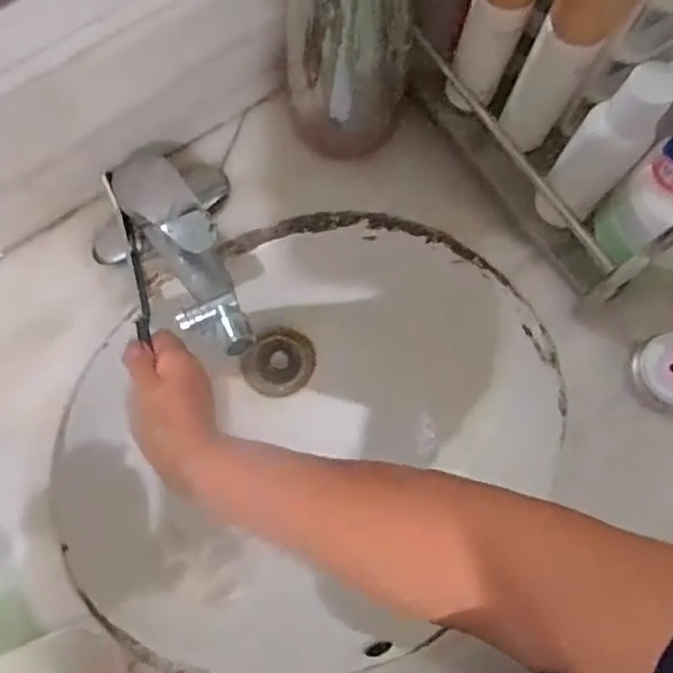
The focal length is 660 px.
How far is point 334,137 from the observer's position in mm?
547

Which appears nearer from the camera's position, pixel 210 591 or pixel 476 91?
pixel 476 91

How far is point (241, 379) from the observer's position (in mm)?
690

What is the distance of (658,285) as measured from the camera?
0.515 meters

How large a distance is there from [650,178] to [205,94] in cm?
33.8

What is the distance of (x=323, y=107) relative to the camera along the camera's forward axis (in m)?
0.519

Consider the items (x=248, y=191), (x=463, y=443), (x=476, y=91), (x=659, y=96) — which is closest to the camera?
(x=659, y=96)

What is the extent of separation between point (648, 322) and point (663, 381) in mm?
50

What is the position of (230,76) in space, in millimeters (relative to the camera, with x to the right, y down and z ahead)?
(-87, -212, 532)

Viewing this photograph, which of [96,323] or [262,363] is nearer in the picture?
[96,323]

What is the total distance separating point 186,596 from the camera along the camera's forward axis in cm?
56.7

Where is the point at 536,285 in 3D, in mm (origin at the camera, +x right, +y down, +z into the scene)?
(159, -41, 543)

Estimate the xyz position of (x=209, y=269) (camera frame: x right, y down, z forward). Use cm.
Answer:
(-9.9, -5.2, 50.6)

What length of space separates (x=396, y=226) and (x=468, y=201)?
6.3 cm

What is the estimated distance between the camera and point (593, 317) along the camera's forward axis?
530 millimetres

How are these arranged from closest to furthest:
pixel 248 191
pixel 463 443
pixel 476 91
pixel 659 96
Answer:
1. pixel 659 96
2. pixel 476 91
3. pixel 248 191
4. pixel 463 443

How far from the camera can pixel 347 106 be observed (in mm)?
525

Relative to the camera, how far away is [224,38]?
0.489m

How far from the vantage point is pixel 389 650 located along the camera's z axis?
0.515 metres

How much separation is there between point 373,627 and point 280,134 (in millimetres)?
420

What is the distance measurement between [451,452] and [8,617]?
41.1cm

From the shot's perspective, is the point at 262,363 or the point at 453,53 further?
the point at 262,363

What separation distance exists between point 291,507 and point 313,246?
389 mm
